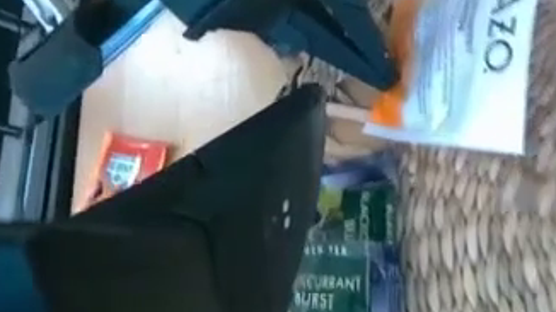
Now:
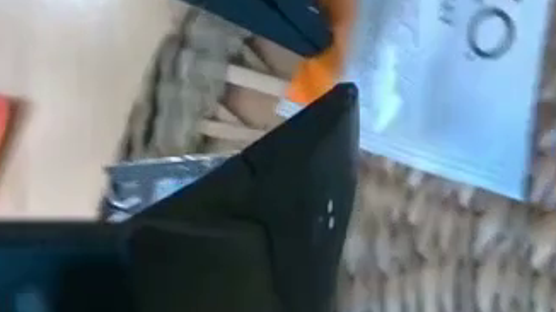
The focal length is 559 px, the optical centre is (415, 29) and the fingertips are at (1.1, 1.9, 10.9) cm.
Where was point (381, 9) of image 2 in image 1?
[430, 50]
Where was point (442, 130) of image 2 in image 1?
[470, 124]
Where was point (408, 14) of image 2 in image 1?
[447, 50]
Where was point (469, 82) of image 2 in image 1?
[486, 88]
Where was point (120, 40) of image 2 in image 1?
[247, 96]
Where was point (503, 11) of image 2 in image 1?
[505, 41]
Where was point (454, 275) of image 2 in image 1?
[487, 227]
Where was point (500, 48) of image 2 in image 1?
[504, 64]
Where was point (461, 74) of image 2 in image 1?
[481, 83]
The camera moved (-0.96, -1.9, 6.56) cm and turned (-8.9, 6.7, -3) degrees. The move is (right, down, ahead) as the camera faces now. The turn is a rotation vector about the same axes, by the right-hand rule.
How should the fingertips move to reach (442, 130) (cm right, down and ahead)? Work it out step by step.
In image 1: (470, 124)
Lens distortion: small
With the camera's turn undone = (470, 124) rotated by (8.9, -6.7, 3) degrees = (401, 37)
Parallax in y = 37 - 130 = -93 px
Pixels from centre = 37 - 29 = 8 px
Depth = (focal length × move down - pixels from centre × move ahead) / parallax = (559 × (-1.9) - 8 × 6.56) / (-93) = (-1062.1 - 52.48) / (-93) = -1114.58 / (-93) = 12.0 cm
Right of the camera = (x - centre x) × depth / focal length = (442 - 415) × 12.0 / 559 = 0.6 cm
Down from the camera = (y - centre y) × depth / focal length = (130 - 29) × 12.0 / 559 = 2.2 cm
From the fingertips = (right, down, depth) - fingertips = (0.6, 2.2, 12.0) - (1.1, 1.9, 10.9) = (-0.5, 0.3, 1.1) cm
If I closed now, would that point be between the fingertips? maybe
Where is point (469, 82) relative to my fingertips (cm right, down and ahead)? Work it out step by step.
In image 1: (486, 88)
Lens distortion: small
With the camera's turn undone = (486, 88) rotated by (8.9, -6.7, 3) degrees = (419, 3)
Parallax in y = 3 - 82 = -79 px
Pixels from centre = 3 - 29 = -26 px
Depth = (focal length × move down - pixels from centre × move ahead) / parallax = (559 × (-1.9) - (-26) × 6.56) / (-79) = (-1062.1 - (-170.56)) / (-79) = -891.54 / (-79) = 11.3 cm
Right of the camera = (x - centre x) × depth / focal length = (469 - 415) × 11.3 / 559 = 1.1 cm
Down from the camera = (y - centre y) × depth / focal length = (82 - 29) × 11.3 / 559 = 1.1 cm
From the fingertips = (right, down, depth) - fingertips = (1.1, 1.1, 11.3) - (1.1, 1.9, 10.9) = (0.0, -0.8, 0.4) cm
If I closed now, would that point be between the fingertips? maybe
